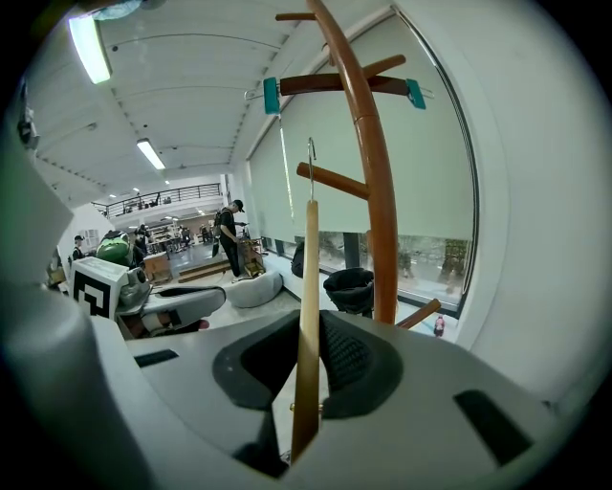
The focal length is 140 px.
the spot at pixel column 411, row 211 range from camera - 72.8 centimetres.
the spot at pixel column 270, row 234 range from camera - 265.9 centimetres.
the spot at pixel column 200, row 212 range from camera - 516.5 centimetres.
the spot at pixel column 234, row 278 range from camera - 261.7 centimetres.
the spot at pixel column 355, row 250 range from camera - 127.3 centimetres.
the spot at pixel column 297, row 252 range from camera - 180.3 centimetres.
